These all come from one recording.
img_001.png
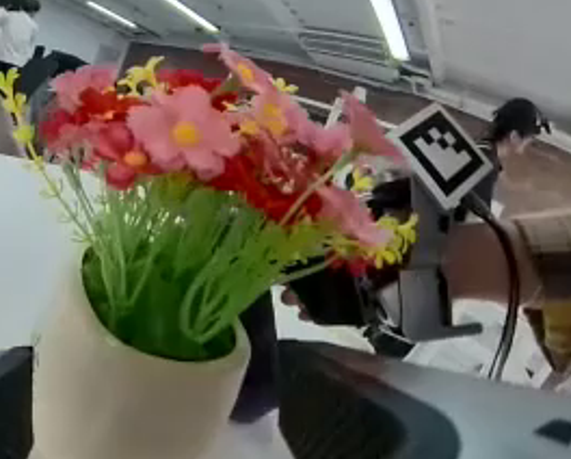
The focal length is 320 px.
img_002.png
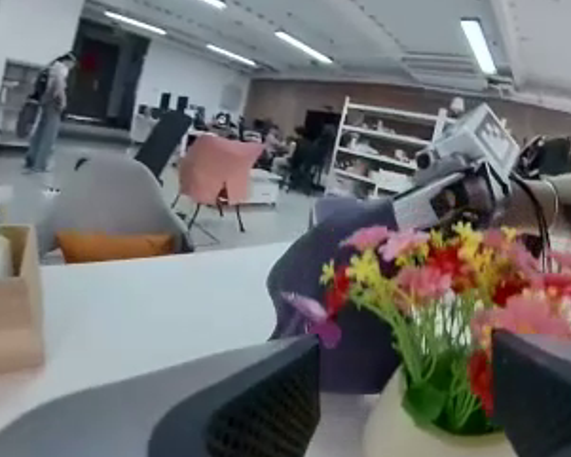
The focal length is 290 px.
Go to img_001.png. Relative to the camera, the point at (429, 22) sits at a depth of 2.891 m.
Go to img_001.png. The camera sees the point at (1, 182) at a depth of 0.312 m.
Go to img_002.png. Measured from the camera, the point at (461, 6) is 2.147 m away.
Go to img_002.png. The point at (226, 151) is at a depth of 2.449 m.
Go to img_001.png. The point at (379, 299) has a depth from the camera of 0.251 m.
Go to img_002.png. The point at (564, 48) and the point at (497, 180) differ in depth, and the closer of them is the point at (497, 180).
